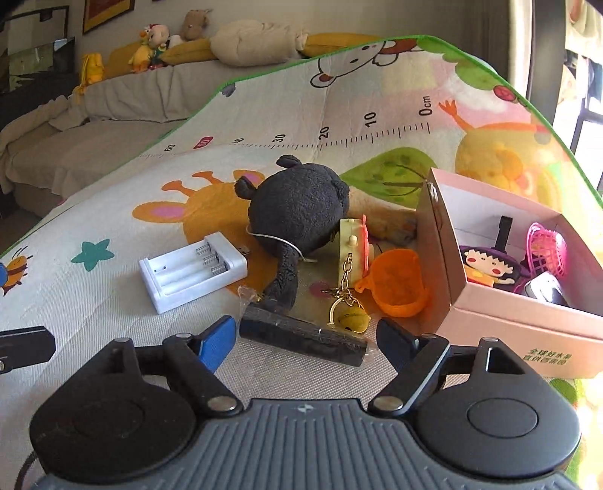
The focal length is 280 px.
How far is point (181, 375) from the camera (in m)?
0.066
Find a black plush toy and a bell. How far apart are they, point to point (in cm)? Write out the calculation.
Black plush toy: pixel (298, 211), depth ≈ 20.1 cm
Bell: pixel (355, 320), depth ≈ 17.1 cm
Difference in the image plane ≈ 8.0 cm
Depth difference = 20.1 - 17.1 = 3.0 cm
Distance = √(difference in the image plane² + depth difference²) = √(8.0² + 3.0²) = 8.5 cm
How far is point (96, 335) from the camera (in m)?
0.148
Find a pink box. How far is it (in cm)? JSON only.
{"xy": [505, 313], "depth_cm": 12.4}
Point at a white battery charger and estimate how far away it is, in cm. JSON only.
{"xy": [192, 273], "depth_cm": 19.3}
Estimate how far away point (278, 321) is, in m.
0.160
